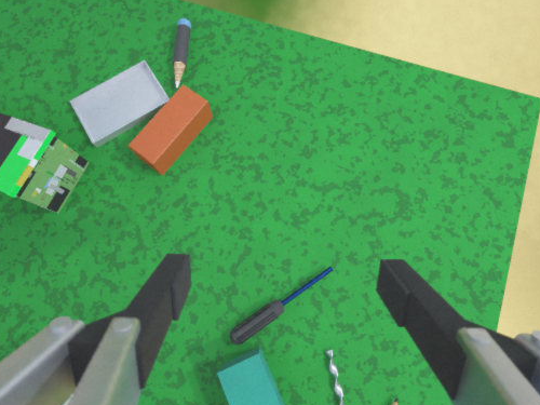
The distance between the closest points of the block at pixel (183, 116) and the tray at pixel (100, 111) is 13 mm.
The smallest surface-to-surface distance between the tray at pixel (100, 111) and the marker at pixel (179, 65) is 13 mm.
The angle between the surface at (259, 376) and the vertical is 89 deg.
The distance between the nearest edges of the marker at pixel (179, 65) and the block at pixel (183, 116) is 18 mm.
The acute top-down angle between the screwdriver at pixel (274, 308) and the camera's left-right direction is 35 deg.
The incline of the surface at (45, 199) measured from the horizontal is 90 deg.
